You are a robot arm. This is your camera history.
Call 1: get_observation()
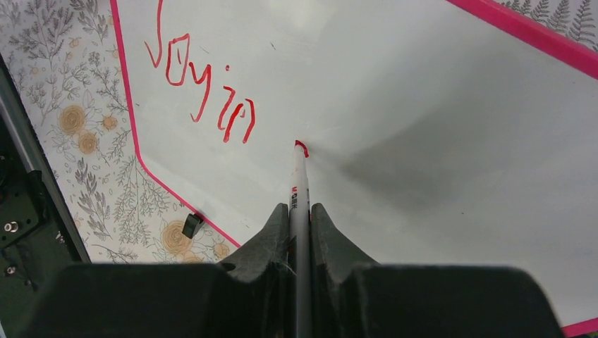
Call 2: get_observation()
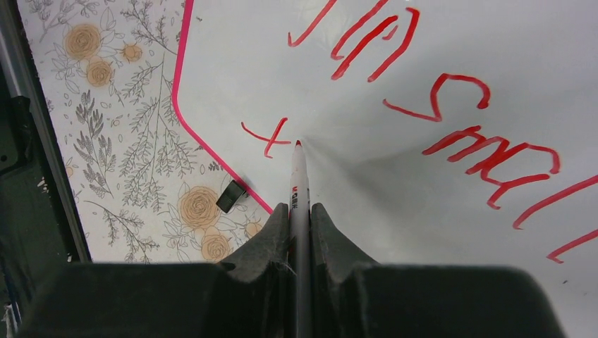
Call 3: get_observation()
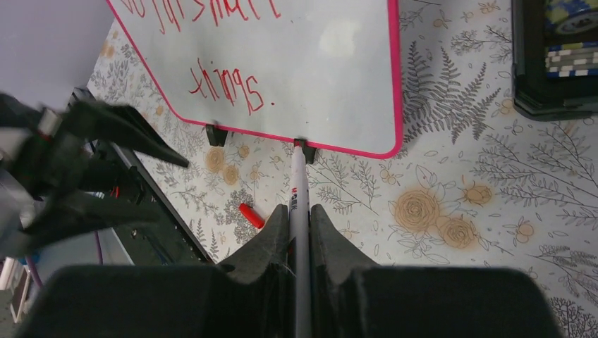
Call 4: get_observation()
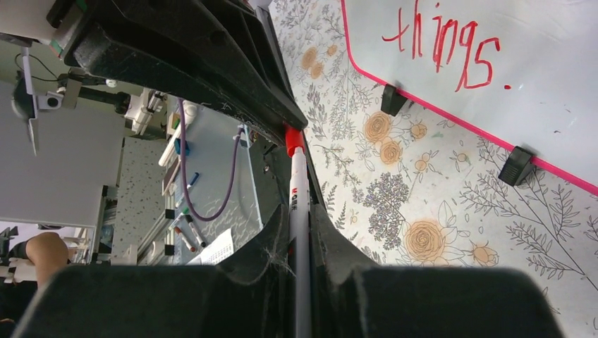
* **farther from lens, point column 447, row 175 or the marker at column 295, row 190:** point column 447, row 175
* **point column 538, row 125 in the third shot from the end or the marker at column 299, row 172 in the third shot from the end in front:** point column 538, row 125 in the third shot from the end
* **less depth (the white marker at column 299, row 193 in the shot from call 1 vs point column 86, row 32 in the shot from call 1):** the white marker at column 299, row 193 in the shot from call 1
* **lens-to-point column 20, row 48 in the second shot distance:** 32cm
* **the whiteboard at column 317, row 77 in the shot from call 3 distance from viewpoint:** 27cm
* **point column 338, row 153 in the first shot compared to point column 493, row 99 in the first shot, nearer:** point column 493, row 99 in the first shot
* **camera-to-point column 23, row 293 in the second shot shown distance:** 28cm
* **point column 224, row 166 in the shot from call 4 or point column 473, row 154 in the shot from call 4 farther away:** point column 224, row 166 in the shot from call 4
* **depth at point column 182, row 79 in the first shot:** 22cm
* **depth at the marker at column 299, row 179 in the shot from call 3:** 16cm
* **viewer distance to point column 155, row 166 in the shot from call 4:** 243cm
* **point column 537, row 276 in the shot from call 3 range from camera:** 25cm
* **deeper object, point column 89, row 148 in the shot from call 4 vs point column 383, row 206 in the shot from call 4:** point column 89, row 148 in the shot from call 4
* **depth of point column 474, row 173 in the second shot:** 15cm
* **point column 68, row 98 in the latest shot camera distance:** 81cm
